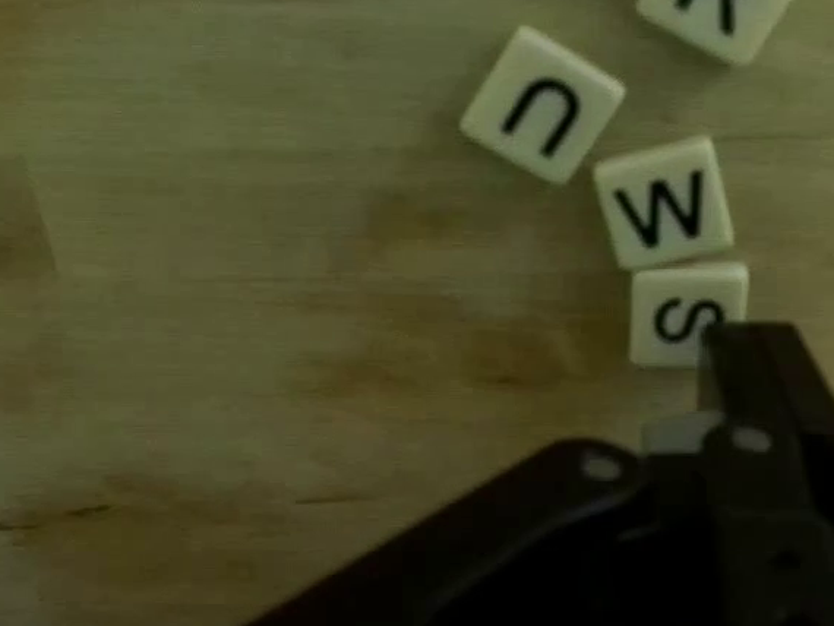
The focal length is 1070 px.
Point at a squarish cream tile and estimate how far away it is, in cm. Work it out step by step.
Pixel: (681, 321)
Edge pixels: (629, 315), (745, 315)
Size in the image = 745 - 629 = 116 px
Physical size: about 1.9 cm
Depth = focal length * physical size / size in the image = 1070 * 1.9 / 116 = 17.5 cm
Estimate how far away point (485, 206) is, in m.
0.173
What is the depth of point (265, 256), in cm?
17.8
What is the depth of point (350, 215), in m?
0.174
